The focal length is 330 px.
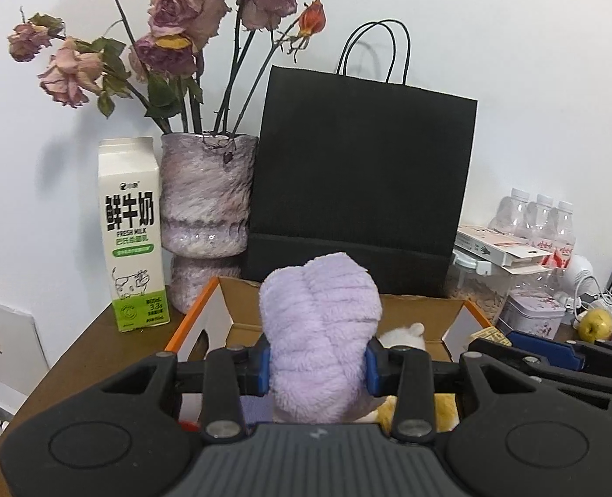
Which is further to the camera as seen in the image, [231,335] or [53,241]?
[53,241]

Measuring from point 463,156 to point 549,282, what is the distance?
1.128 feet

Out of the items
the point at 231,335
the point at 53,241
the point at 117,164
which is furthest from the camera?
the point at 53,241

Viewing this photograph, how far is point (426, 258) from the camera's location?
1.267 feet

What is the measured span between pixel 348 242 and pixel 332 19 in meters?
0.334

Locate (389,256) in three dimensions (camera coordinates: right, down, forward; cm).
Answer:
(10.2, 1.0, 39.0)

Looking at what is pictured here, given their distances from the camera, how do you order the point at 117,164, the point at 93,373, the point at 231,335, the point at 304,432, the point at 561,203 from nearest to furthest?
the point at 304,432 → the point at 93,373 → the point at 117,164 → the point at 231,335 → the point at 561,203

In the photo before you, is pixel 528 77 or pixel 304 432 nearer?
pixel 304 432

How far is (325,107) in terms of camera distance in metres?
0.346

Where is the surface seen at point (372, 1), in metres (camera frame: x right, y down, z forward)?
(0.097, -0.377, 0.384)

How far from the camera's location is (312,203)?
0.376 meters

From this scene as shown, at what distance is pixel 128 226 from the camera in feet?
1.085

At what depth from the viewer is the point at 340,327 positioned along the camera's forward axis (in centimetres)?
12.1

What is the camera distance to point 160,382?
0.078 meters

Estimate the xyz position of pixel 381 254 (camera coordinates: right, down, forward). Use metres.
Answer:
(0.091, 0.007, 0.389)

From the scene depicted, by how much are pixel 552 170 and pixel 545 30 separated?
27.2 centimetres

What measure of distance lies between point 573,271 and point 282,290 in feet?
1.992

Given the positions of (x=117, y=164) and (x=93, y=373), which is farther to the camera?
(x=117, y=164)

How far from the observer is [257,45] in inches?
16.16

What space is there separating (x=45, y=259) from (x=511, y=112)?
91.9 cm

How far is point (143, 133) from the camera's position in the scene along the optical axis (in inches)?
17.74

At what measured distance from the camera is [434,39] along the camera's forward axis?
401mm

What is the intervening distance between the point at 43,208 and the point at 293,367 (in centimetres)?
64.2
